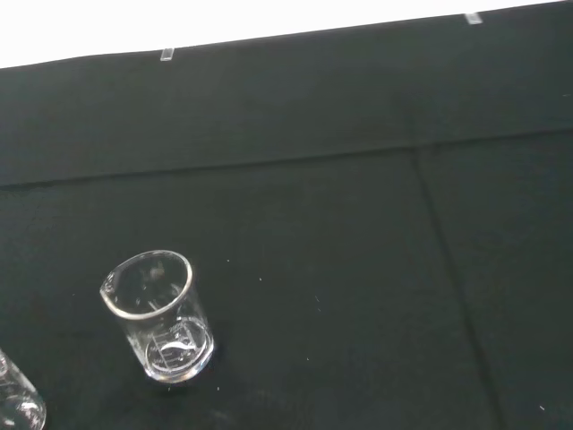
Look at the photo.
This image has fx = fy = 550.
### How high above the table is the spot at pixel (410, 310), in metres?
0.000 m

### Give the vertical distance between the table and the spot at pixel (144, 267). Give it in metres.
0.085 m

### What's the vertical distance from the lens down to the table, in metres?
0.412 m

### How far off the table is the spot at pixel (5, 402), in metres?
0.048 m

